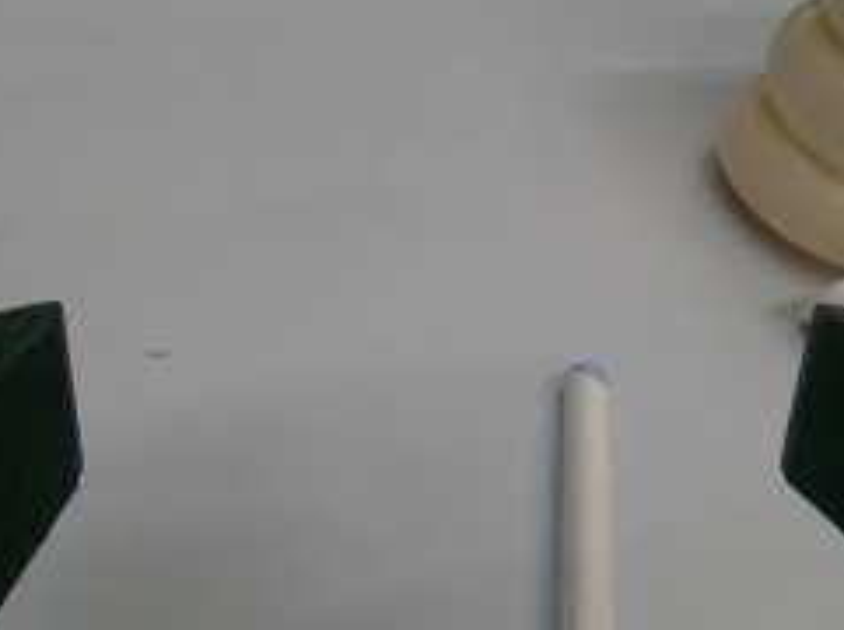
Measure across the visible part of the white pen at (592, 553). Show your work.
Physical size ≈ 1.4 cm
Endpoints: (558, 553), (614, 553)
Apparent size = 614 - 558 = 56 px
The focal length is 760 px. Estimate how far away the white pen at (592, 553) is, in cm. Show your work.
Depth = focal length × physical size / apparent size = 760 × 1.4 / 56 = 19.0 cm
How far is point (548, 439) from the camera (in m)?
0.21
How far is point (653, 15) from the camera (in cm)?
38.5
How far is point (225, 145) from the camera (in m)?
0.25
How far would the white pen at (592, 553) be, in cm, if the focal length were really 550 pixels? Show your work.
Depth = focal length × physical size / apparent size = 550 × 1.4 / 56 = 13.8 cm
